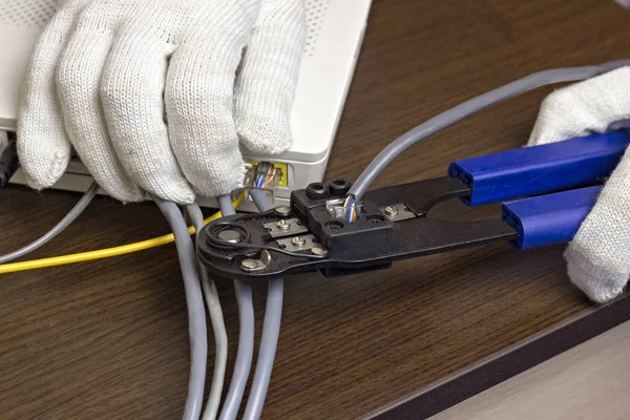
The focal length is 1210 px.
(1) How far away does the blue rubber grip @ (549,216) sit from the point where this was shot (centimetres)? Tell me briefly.
Solution: 61.7 centimetres.
(2) depth of the spot at (180,133)
[centimetres] Tell me briefly.
Solution: Roughly 61.2 centimetres from the viewpoint.
(3) At what distance from the camera does the spot at (569,298) appear (centimetres)? Tell me briefly.
Solution: Depth: 63.8 centimetres.
(4) For the log: distance between the spot at (180,133) and the blue rubber grip @ (549,216) (centimetres)? Answer in a sentence.
Solution: I'd say 19.2 centimetres.
(5) Along the viewing direction, how far away is the spot at (62,328) (centimetres)? Answer in a sentence.
Solution: It's about 60.9 centimetres away.
